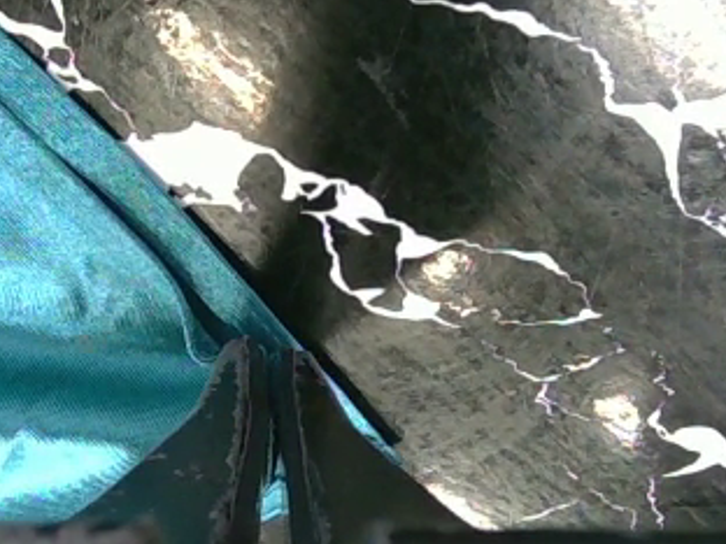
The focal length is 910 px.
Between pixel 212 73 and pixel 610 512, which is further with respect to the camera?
pixel 610 512

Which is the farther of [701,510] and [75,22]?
[701,510]

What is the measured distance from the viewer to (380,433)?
0.107 metres

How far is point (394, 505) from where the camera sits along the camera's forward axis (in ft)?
0.282

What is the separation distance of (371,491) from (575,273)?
6.3 centimetres

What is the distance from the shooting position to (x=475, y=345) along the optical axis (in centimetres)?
15.1

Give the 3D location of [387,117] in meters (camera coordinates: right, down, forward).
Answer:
(0.003, -0.021, 0.127)

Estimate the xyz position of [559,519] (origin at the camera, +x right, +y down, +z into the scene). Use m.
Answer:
(0.036, 0.046, 0.174)

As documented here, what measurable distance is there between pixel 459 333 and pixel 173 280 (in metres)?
0.047

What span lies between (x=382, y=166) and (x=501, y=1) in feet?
0.094

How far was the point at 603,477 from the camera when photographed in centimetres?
16.7

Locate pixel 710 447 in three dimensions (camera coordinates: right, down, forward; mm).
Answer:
(58, 30, 159)

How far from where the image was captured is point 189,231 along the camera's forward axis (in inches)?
5.53

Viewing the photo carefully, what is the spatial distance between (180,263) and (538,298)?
5.6 cm

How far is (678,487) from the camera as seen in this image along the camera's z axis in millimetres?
166

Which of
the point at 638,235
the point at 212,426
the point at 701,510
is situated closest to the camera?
the point at 212,426

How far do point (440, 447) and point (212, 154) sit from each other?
0.225 ft

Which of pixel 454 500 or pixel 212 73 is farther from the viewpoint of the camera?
pixel 212 73

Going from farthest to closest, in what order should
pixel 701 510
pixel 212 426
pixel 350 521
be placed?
pixel 701 510, pixel 212 426, pixel 350 521

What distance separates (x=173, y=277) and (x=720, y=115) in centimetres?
8.3

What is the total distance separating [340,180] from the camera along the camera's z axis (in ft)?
0.439

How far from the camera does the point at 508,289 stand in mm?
143

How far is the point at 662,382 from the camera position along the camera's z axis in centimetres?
15.2
